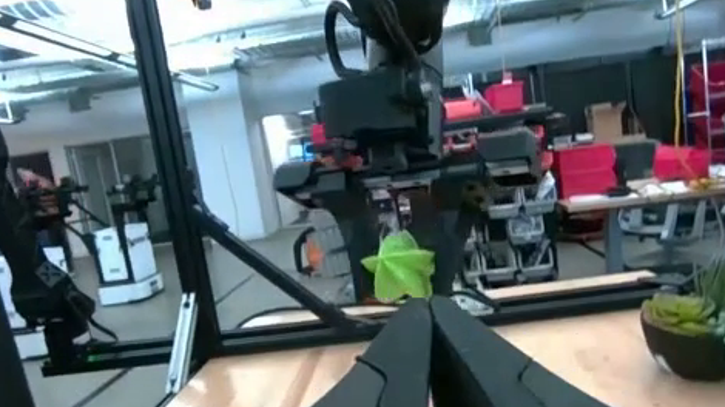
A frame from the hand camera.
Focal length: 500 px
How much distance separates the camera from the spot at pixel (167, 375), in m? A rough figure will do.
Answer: Close to 0.70 meters.
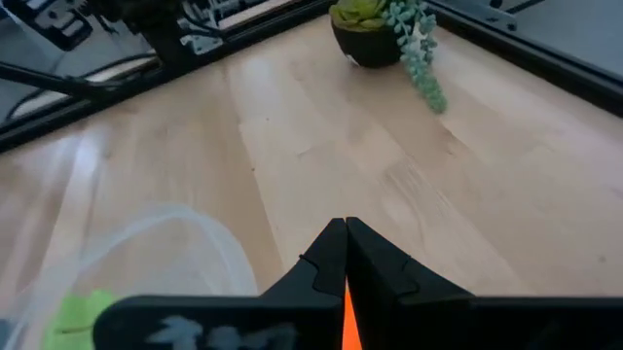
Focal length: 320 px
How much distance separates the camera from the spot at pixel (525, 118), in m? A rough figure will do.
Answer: Close to 0.28 meters.
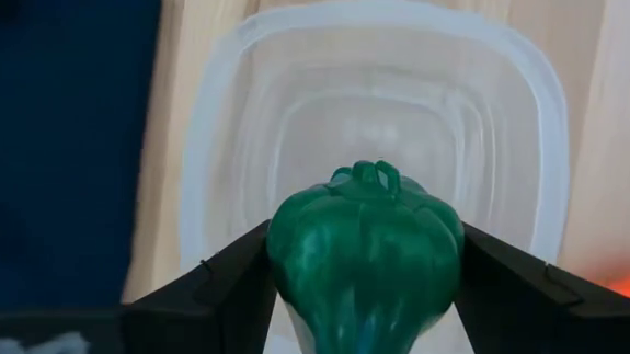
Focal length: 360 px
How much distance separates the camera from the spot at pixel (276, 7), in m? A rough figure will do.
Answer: Close to 0.20 meters.
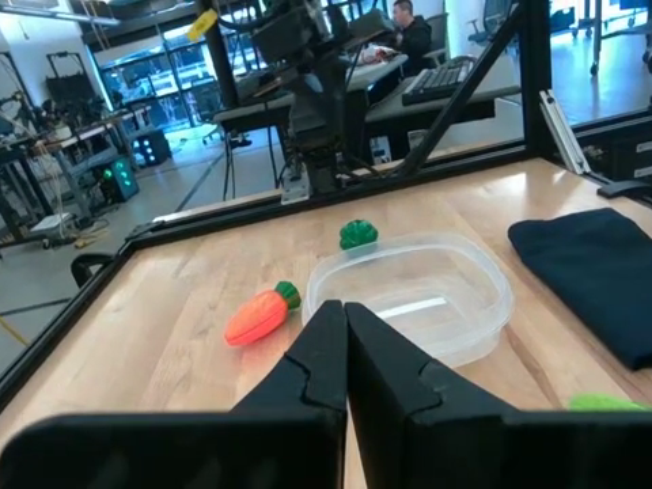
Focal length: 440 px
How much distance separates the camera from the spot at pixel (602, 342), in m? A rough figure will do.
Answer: Close to 0.34 meters.
